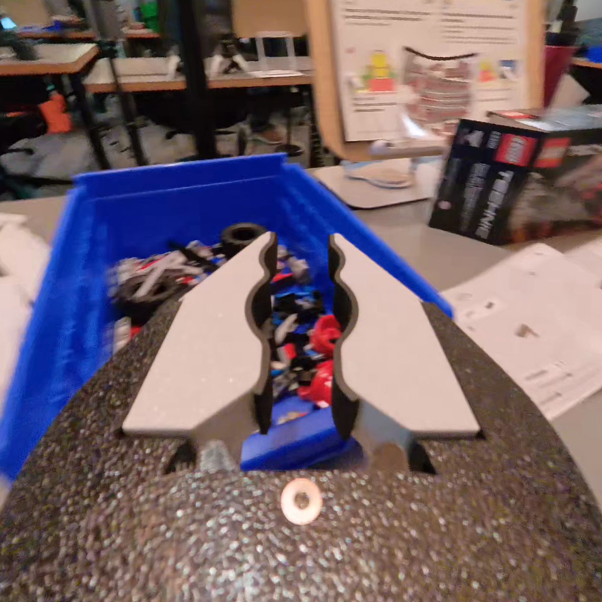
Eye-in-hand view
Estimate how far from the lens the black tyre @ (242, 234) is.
Approximately 38.0 cm.
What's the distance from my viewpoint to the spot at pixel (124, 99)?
Around 126.7 cm.
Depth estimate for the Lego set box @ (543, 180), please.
Close to 36.6 cm.
